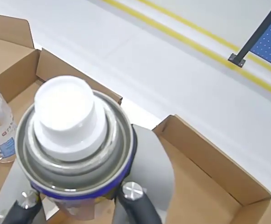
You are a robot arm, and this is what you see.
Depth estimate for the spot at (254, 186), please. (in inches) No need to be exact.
Approx. 15 in.

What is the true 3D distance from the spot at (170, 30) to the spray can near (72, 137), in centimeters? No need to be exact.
Approx. 227 cm.

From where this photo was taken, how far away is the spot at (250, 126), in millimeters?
Approx. 1745 mm.

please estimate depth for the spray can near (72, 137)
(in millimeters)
Approx. 62 mm.

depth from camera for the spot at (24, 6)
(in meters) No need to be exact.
Approx. 1.99 m.

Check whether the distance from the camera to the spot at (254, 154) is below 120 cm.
No.

